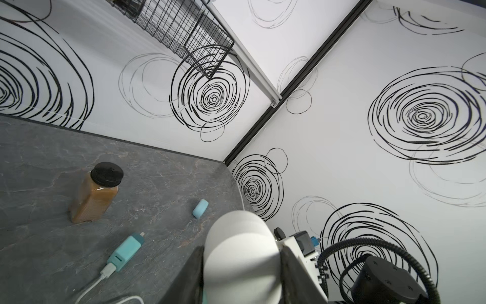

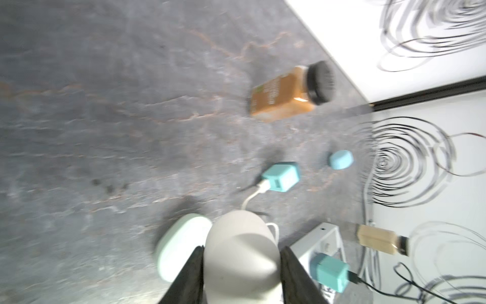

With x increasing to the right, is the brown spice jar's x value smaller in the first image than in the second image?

Yes

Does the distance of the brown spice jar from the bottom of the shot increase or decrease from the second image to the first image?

Decrease

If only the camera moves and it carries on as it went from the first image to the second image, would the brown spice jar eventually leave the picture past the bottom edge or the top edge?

The top edge

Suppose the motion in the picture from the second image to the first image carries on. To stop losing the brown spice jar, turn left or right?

Left

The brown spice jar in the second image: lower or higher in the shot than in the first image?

Higher

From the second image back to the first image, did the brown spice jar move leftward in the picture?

Yes

